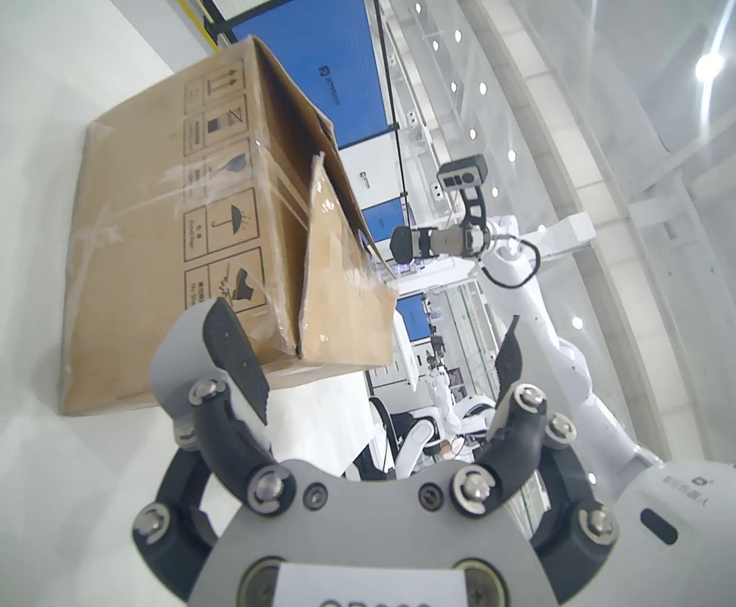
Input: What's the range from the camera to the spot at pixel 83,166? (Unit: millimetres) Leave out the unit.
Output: 195
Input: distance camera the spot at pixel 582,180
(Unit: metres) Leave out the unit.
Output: 4.810
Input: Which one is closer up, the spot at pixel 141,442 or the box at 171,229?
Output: box at 171,229
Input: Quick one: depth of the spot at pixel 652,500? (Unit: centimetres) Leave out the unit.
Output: 34.1
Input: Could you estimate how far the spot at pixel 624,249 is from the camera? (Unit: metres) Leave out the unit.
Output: 4.772
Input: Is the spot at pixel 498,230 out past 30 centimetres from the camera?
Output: yep
